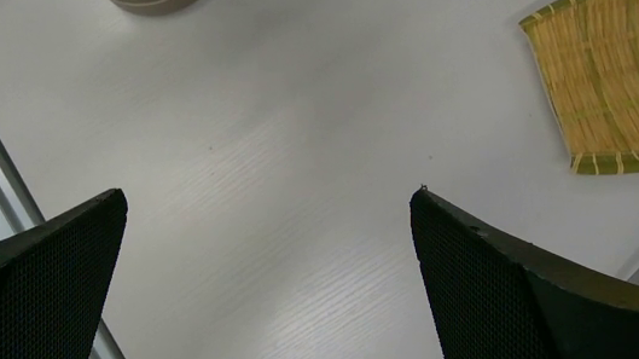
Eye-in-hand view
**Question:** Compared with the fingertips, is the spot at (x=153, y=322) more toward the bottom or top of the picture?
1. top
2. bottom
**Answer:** 2. bottom

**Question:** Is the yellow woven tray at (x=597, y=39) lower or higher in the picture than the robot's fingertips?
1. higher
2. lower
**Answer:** 1. higher

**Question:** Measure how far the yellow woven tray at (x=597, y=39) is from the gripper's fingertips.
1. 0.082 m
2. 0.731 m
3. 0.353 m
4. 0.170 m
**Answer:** 3. 0.353 m

